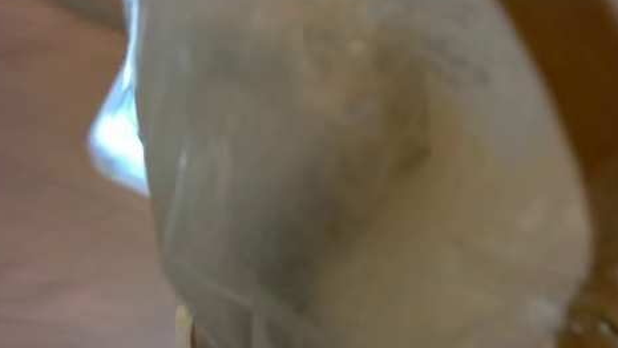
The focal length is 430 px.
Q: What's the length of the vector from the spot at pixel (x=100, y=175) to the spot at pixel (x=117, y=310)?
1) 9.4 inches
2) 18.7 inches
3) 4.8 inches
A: 3
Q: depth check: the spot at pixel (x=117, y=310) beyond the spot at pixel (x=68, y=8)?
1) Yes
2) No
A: 2
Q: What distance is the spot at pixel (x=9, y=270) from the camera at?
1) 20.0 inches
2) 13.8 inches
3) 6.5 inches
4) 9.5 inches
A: 2
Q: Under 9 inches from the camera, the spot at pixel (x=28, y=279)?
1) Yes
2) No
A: 2
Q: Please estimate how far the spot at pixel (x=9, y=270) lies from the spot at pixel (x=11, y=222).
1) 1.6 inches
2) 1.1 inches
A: 1
